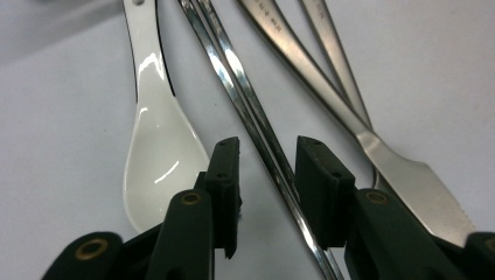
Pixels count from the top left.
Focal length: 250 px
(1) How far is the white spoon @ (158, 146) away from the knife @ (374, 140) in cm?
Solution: 11.8 centimeters
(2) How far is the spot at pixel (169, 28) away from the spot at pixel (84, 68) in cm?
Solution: 4.9 centimeters
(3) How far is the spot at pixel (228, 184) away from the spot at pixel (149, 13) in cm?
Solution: 11.2 centimeters
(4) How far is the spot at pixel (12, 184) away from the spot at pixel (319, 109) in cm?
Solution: 16.4 centimeters
